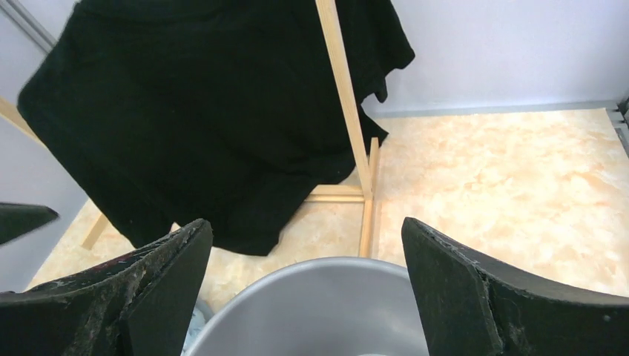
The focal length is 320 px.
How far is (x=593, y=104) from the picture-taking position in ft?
1.960

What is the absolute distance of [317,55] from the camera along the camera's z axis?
1.451 ft

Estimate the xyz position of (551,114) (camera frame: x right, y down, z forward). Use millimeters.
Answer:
(450, -125, 603)

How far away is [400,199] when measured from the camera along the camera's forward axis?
57.1 cm

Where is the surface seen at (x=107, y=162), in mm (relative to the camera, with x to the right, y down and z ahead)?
(-230, -19, 352)

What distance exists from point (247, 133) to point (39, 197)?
62.4 cm

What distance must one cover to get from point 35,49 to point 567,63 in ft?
3.629

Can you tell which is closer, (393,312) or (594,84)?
(393,312)

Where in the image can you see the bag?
(194,328)

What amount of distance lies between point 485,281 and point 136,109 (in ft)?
1.220

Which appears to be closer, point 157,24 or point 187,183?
point 157,24

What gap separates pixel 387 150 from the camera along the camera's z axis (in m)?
0.648

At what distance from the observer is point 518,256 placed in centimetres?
46.7

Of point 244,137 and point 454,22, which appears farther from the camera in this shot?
point 454,22

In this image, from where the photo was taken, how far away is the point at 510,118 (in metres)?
0.622

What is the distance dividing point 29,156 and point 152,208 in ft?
1.793

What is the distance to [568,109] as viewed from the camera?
603 mm

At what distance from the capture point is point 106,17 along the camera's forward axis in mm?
284
